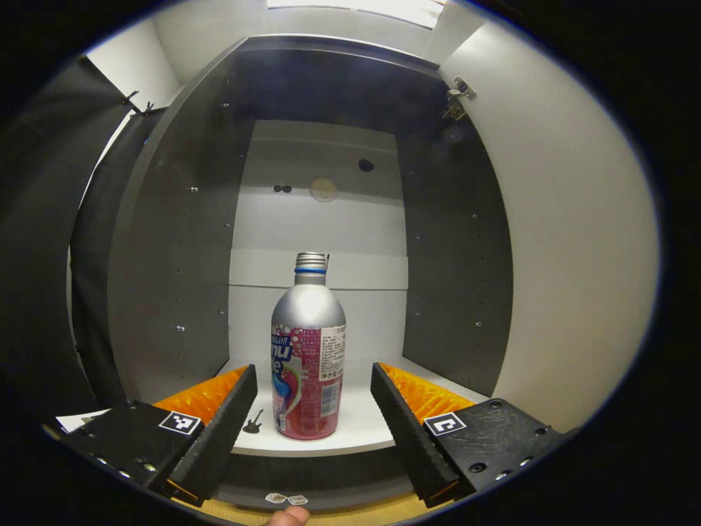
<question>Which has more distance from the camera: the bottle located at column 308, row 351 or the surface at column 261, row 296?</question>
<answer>surface at column 261, row 296</answer>
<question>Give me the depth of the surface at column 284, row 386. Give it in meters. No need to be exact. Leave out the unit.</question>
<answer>0.15</answer>
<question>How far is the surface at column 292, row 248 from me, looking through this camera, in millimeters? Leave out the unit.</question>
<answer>405</answer>
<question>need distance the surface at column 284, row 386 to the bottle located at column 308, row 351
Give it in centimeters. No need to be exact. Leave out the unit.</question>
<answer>4</answer>
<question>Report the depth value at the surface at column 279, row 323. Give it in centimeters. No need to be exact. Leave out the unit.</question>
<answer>16</answer>
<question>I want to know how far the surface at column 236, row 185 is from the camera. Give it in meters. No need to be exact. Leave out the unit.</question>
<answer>0.37</answer>
